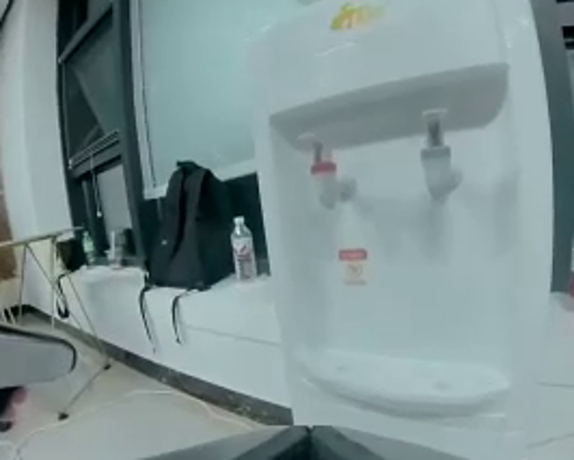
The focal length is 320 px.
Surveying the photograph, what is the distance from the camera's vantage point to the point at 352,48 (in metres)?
0.290

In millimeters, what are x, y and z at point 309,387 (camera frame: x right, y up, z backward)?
(27, -200, -384)

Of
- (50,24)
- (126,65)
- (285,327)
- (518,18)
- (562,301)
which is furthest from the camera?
(50,24)

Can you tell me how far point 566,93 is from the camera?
569mm

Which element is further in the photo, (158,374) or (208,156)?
(208,156)

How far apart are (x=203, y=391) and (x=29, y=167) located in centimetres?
193.5

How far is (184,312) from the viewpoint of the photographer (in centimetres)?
101.1

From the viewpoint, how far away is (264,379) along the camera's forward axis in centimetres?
84.4

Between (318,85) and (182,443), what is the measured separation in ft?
3.229

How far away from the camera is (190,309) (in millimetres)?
986

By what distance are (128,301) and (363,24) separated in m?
1.265

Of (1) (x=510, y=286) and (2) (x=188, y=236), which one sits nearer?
(1) (x=510, y=286)

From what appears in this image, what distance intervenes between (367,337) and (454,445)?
0.521 ft

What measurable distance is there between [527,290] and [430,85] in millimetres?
200

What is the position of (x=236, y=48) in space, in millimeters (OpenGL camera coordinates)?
(-197, 691, -1180)

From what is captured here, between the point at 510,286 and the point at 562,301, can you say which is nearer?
the point at 510,286

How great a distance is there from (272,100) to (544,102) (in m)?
0.262

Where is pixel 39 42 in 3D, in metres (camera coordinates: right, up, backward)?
(-1.755, 1.367, -1.906)

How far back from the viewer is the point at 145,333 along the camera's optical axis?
1.176 metres

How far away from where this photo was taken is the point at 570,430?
413mm

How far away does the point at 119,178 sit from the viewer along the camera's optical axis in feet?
6.185

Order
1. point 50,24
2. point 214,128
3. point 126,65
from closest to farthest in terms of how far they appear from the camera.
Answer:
point 214,128, point 126,65, point 50,24

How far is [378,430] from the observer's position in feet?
1.101
